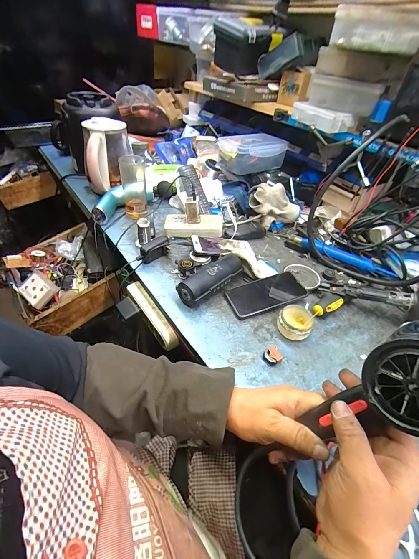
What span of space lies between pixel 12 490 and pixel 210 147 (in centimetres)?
103.0

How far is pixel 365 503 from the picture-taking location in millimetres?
214

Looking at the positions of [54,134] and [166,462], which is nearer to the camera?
[166,462]

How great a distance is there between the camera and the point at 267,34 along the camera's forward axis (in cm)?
79.7

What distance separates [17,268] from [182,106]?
107.9cm

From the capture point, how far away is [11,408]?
197 millimetres

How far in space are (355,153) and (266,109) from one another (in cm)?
49.6

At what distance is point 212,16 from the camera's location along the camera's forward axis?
825 millimetres

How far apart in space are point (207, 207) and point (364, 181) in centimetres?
41.1

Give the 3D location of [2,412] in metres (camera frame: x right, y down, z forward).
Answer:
(-0.149, 0.095, 0.190)

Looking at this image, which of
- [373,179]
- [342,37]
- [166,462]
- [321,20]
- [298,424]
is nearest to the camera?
[298,424]

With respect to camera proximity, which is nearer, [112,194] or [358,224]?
[358,224]

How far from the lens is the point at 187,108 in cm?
128.8

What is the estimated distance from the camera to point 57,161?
1099mm

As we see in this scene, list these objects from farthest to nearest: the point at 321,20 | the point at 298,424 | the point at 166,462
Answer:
1. the point at 321,20
2. the point at 166,462
3. the point at 298,424

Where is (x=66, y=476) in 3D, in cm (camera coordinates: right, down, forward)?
(-11.1, 15.3, 20.5)

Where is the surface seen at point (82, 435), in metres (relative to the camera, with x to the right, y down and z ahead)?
(-0.116, 0.143, 0.241)

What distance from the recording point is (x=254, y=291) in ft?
1.82

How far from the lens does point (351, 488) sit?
0.22 metres

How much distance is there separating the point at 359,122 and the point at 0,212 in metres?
1.94

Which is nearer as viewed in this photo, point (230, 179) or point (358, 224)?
point (358, 224)

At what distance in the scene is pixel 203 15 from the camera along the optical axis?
851mm

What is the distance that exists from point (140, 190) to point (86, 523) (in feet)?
2.47
